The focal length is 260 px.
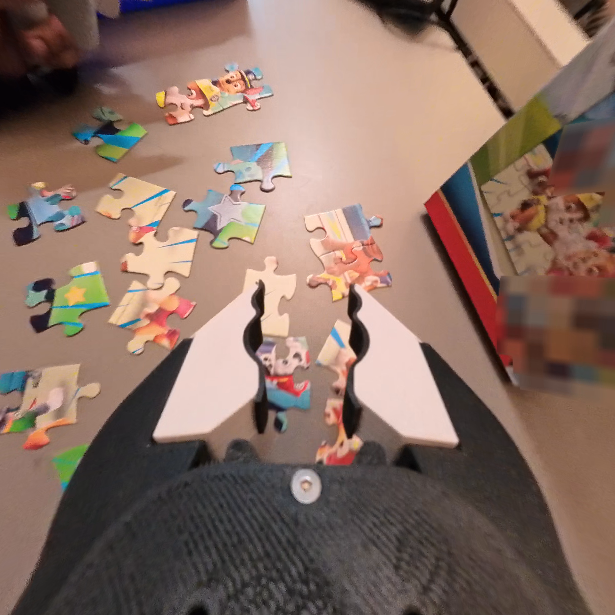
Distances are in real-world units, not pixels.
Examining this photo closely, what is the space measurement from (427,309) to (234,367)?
0.203 m

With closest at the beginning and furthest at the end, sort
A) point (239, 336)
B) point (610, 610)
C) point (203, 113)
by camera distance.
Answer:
point (239, 336), point (610, 610), point (203, 113)

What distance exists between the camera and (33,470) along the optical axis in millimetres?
184

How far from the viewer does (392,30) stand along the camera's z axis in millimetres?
320

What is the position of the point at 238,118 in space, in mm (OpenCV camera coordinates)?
(-74, -201, 274)

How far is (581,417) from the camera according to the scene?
0.217 metres

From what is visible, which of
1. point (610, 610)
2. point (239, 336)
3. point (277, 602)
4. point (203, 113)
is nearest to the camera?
point (277, 602)

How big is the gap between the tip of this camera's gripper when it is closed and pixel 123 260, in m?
0.180

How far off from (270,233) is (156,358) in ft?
0.480

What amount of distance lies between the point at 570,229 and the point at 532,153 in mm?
55

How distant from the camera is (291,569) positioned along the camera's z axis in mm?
40

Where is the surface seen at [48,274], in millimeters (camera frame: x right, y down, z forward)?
(-222, -28, 221)

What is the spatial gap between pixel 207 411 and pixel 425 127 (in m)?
0.351

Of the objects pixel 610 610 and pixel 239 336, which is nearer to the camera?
pixel 239 336

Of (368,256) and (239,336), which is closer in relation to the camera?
(239,336)

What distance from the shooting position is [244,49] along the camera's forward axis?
298 millimetres

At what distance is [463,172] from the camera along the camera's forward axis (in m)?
0.209

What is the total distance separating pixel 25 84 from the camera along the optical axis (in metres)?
0.267

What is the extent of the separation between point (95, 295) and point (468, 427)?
27.1cm

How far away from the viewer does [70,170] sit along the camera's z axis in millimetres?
247

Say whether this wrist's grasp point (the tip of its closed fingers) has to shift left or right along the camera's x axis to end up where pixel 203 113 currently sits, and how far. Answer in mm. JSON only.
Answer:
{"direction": "left", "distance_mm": 109}

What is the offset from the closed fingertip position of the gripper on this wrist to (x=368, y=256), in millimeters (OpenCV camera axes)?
(57, -34, 90)

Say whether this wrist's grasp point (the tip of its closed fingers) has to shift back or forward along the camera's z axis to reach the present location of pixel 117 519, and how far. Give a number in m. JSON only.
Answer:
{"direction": "back", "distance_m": 0.104}

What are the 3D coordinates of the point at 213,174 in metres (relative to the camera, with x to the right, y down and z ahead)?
(-0.093, -0.132, 0.256)

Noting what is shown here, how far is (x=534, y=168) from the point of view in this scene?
0.548 feet

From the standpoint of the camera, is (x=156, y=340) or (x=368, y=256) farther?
(x=368, y=256)

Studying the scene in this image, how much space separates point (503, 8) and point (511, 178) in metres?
0.363
